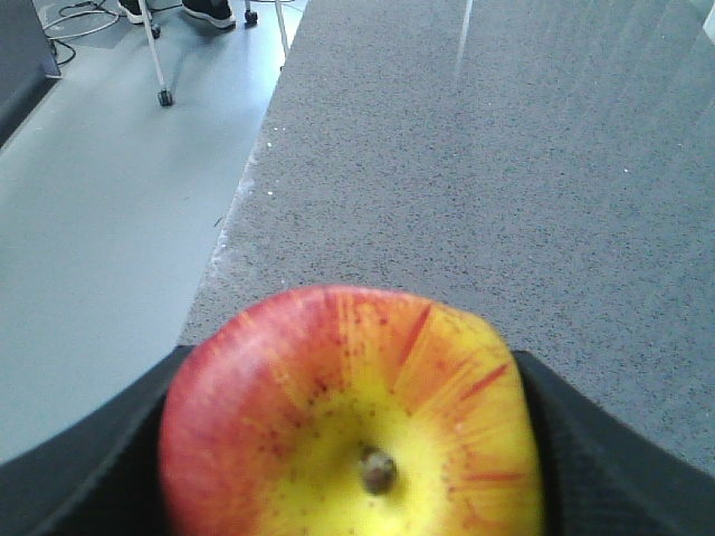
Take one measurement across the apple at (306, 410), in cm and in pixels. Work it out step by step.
Real size ~ 6.0 cm
Endpoints: (163, 410), (527, 410)
Size in the image = 527 - 163 = 364 px
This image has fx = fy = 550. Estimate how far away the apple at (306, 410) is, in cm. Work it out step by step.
Distance from the camera = focal length * real size / size in the image = 550 * 6.0 / 364 = 9.1 cm
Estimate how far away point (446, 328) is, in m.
0.10
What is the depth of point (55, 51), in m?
2.25
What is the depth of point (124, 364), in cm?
143.7
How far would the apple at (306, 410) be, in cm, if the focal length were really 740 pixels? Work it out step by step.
Distance from the camera = focal length * real size / size in the image = 740 * 6.0 / 364 = 12.2 cm
